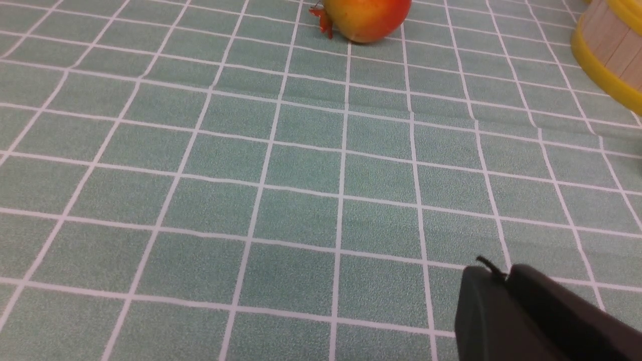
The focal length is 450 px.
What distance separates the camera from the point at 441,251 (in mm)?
258

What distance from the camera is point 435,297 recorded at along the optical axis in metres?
0.237

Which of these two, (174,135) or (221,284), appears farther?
(174,135)

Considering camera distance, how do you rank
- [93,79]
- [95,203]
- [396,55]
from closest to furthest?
[95,203] → [93,79] → [396,55]

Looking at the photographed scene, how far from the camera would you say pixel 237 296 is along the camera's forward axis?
0.221 metres

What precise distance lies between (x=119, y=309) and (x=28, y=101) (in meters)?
0.169

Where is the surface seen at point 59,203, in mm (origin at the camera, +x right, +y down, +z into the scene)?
(-141, 9, 243)

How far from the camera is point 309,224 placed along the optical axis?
0.844ft

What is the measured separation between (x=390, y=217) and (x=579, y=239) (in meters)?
0.118

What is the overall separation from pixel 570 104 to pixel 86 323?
0.385 metres

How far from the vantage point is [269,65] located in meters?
0.358

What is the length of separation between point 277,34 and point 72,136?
0.189 metres

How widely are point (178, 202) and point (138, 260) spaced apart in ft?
0.135

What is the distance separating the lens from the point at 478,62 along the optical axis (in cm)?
40.8

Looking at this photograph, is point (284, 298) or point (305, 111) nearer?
point (284, 298)

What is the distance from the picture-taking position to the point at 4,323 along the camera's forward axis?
0.197 metres

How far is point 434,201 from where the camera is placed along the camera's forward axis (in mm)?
284

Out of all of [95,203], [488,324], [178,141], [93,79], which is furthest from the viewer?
[93,79]

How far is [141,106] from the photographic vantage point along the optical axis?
305 mm

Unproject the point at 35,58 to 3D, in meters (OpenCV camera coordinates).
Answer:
(-0.205, -0.091, 0.323)

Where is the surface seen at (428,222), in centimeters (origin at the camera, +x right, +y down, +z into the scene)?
(6.3, 2.2, 27.1)

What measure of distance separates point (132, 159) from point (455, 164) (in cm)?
20.8
